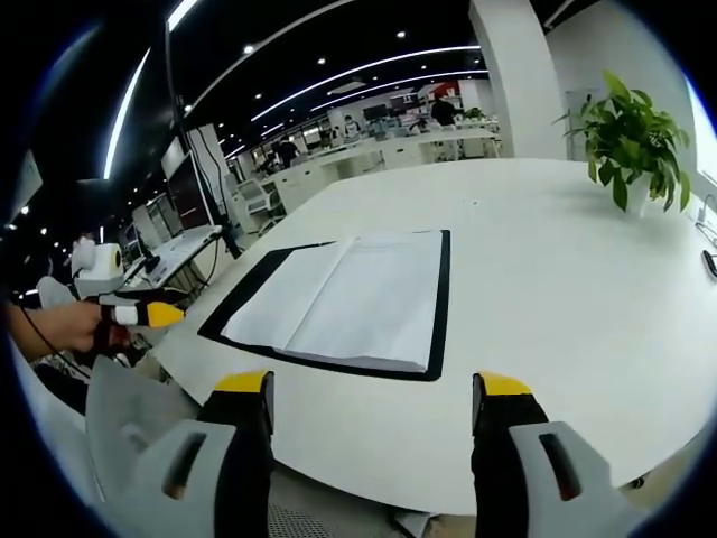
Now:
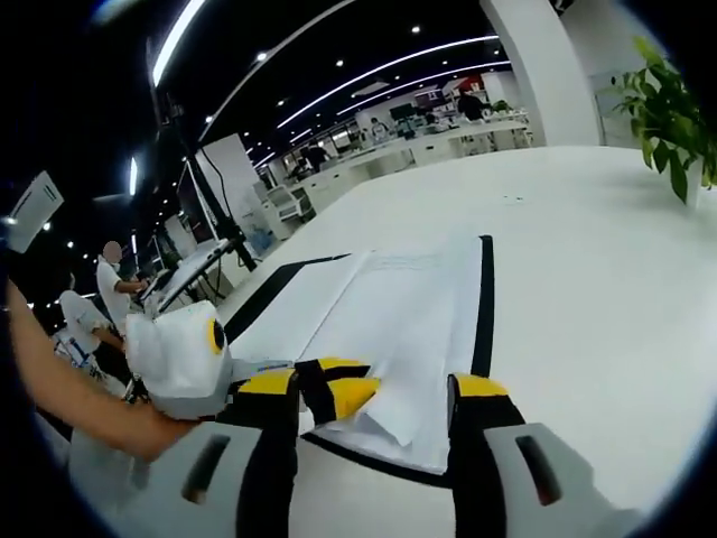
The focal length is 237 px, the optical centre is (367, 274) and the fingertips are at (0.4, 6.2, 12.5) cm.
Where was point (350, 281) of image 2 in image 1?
[337, 264]
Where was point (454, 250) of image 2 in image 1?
[421, 240]
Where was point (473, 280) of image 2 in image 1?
[434, 267]
